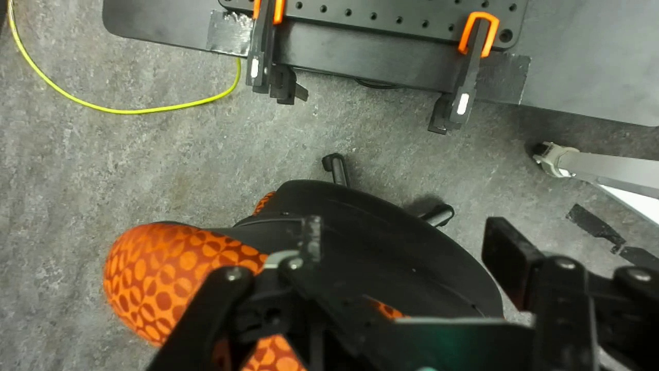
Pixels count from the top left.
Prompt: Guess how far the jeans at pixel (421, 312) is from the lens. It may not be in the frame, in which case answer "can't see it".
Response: can't see it

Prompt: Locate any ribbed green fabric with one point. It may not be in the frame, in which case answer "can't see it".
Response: can't see it

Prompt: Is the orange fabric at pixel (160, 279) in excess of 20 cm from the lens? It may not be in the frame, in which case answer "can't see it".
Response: Yes

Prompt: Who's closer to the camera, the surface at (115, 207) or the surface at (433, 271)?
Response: The surface at (433, 271)

